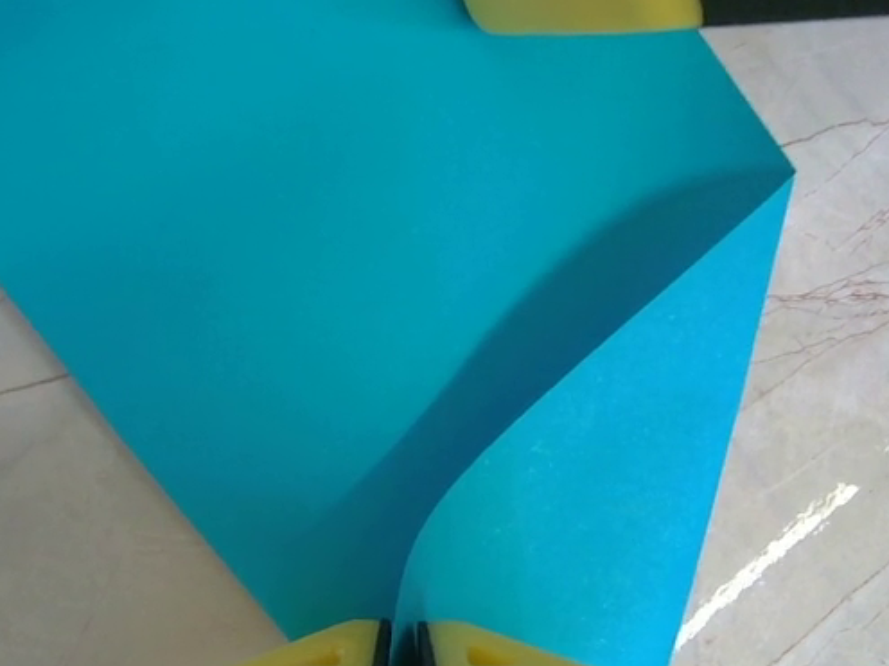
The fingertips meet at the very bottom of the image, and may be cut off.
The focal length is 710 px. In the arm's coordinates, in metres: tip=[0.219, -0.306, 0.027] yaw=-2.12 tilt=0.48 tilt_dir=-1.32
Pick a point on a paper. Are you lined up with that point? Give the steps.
Paper: at (606, 478)
Going straight down, the gripper lands at: (404, 656)
Gap right in the image ~ 0.037 m
Gap up in the image ~ 0.019 m
Image right, in the arm's axes = (cos(yaw), sin(yaw)) = (cos(-2.12), sin(-2.12)) = (-0.522, -0.853)
Image up, in the arm's axes = (-sin(yaw), cos(yaw)) = (0.853, -0.522)
Move = gap right * image right + gap up * image up = 0.037 * (-0.522, -0.853) + 0.019 * (0.853, -0.522) = (-0.003, -0.041) m
New position = tip + move = (0.219, -0.306) + (-0.003, -0.041) = (0.216, -0.347) m
Length of the move = sqrt((-0.003)**2 + (-0.041)**2) = 0.041 m
Lined up (within 0.02 m)? 0.041 >= 0.02, so no
